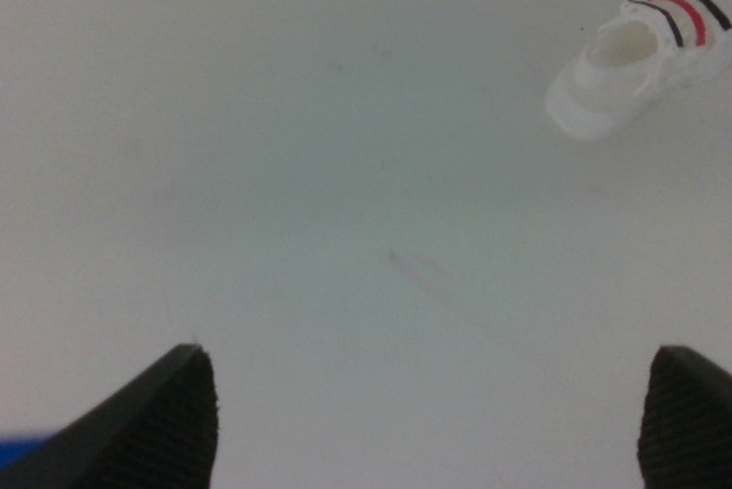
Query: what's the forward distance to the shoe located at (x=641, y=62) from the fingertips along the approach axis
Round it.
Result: around 30 cm
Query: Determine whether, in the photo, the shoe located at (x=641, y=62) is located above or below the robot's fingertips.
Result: above
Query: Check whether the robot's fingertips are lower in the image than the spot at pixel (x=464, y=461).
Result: nope
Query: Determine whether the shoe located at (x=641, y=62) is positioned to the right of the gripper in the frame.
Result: yep
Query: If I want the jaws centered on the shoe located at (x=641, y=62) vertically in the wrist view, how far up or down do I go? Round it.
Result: up: 1 cm
